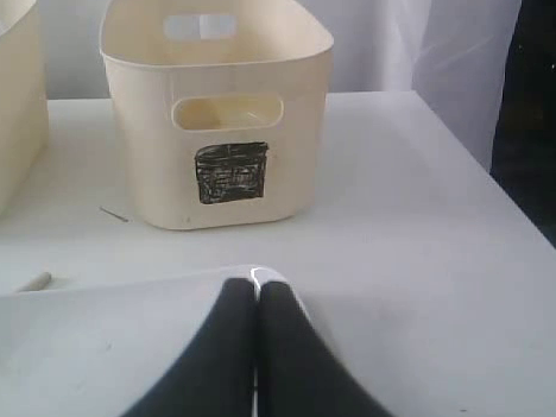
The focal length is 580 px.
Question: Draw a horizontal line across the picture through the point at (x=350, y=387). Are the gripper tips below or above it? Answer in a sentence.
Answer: In the picture, the gripper tips are above the point at (x=350, y=387).

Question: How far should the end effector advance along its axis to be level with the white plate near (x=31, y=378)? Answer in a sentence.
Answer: I'd say 6.8 inches.

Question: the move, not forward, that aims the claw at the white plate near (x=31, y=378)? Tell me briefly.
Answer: Approximately 4.9 inches left and 6.4 inches down.

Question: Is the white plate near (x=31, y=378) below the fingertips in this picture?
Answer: Yes.

